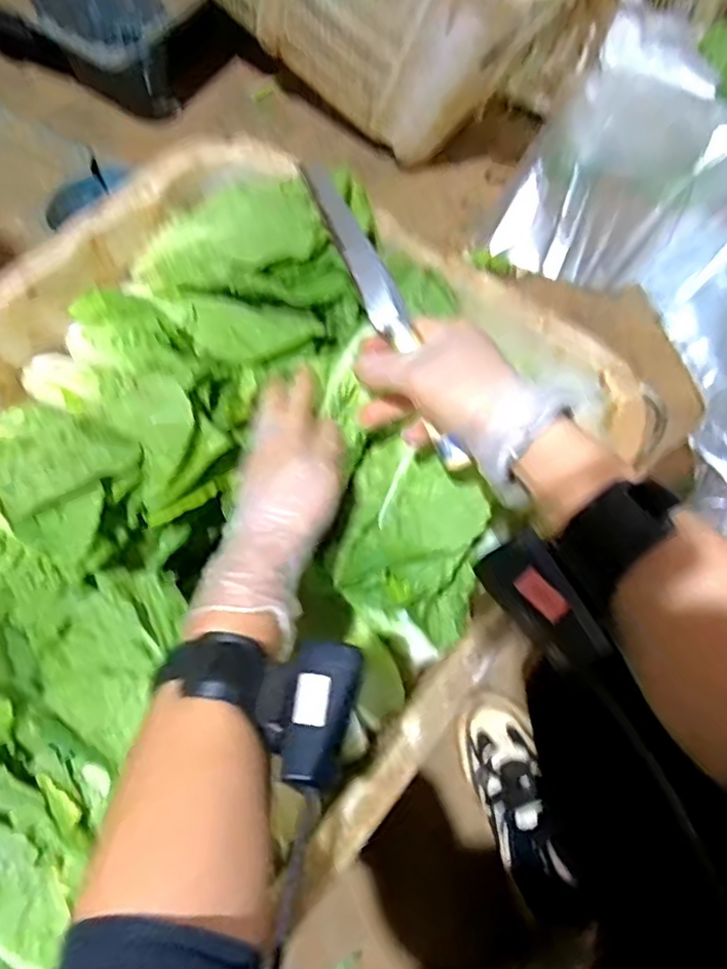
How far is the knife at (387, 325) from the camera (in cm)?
39.9
